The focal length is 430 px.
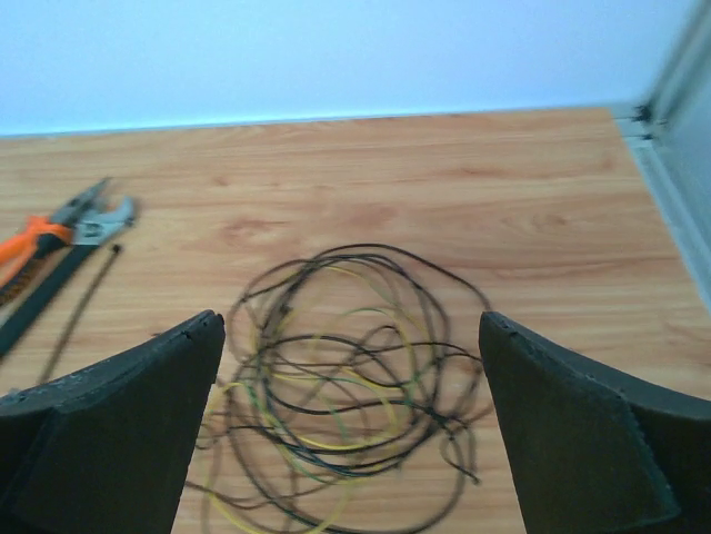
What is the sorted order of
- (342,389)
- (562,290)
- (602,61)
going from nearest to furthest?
(342,389)
(562,290)
(602,61)

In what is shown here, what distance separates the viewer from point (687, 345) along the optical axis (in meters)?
0.30

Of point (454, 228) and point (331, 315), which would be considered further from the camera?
point (454, 228)

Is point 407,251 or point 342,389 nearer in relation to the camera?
point 342,389

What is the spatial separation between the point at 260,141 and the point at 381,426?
320 mm

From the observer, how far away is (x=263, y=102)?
483 millimetres

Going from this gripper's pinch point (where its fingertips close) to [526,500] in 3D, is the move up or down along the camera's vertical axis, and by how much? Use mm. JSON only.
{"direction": "down", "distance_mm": 41}

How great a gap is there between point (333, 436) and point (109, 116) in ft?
1.48

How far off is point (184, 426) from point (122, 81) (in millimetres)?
471

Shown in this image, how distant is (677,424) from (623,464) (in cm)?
1.6

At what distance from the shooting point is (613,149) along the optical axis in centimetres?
41.3

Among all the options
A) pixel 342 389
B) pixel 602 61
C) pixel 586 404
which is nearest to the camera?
pixel 586 404

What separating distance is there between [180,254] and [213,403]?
14.5cm

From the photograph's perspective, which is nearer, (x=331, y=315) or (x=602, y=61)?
(x=331, y=315)

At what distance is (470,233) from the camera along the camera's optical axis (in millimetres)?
371

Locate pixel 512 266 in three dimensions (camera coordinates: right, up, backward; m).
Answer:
(0.129, -0.002, -0.348)

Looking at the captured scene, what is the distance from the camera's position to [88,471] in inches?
2.93

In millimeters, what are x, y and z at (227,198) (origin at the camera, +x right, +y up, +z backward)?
(-121, 64, -419)

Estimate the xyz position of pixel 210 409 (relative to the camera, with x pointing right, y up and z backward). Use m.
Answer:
(-0.099, -0.102, -0.301)

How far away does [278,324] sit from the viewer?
0.34 m

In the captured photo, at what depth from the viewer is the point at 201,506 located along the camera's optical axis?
0.874 feet

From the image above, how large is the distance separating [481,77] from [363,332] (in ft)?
1.00

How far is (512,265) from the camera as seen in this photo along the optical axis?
0.35 m

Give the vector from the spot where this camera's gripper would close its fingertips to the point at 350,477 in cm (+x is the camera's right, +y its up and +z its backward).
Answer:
(0.5, -11.4, -12.0)

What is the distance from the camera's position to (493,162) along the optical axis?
1.365 ft

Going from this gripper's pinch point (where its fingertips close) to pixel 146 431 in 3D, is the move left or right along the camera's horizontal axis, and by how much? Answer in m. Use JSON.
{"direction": "left", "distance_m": 0.039}

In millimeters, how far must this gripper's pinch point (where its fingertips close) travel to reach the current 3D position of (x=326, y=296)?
199
